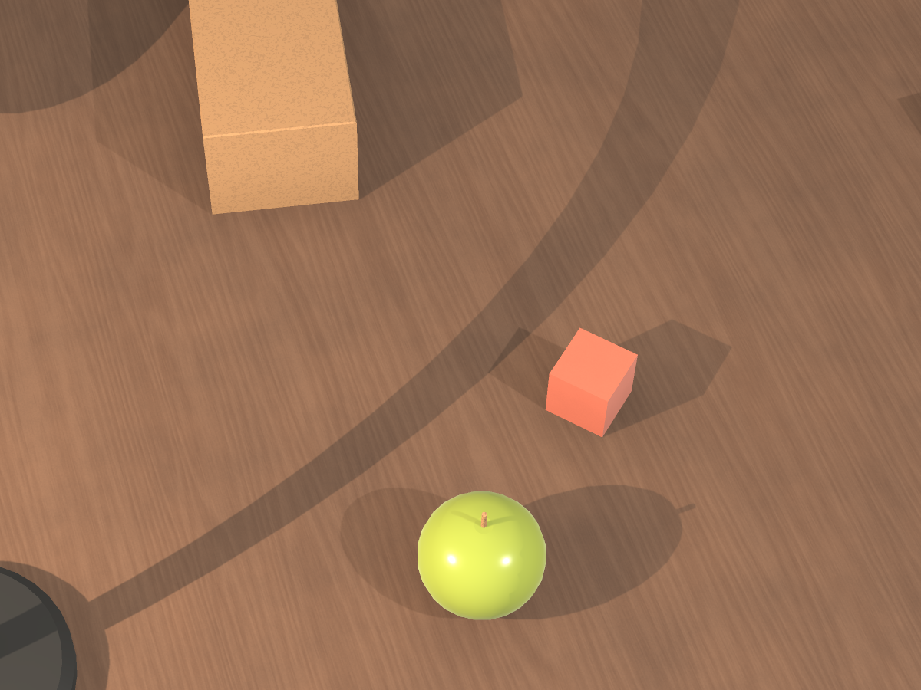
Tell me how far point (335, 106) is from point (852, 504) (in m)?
0.334

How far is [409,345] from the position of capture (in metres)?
1.018

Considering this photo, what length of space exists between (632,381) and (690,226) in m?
0.116

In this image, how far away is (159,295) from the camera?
1.033 meters

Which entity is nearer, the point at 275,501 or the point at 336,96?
the point at 275,501

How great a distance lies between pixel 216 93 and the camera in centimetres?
103.0

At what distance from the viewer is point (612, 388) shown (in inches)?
38.05

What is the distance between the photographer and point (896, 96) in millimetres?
1128

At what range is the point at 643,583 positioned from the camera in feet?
3.088

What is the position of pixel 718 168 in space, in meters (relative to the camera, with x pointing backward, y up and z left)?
(-1.093, 0.099, -0.144)

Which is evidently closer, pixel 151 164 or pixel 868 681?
pixel 868 681

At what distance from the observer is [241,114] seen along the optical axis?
1022 millimetres

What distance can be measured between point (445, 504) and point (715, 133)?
31.4 centimetres

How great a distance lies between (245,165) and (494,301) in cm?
15.0

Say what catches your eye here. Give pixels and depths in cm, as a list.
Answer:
- block (590, 382): 96.8 cm

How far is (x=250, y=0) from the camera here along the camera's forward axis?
1.070m

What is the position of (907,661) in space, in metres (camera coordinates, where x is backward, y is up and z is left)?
(-0.921, -0.149, -0.210)

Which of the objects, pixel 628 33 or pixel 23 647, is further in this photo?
pixel 628 33
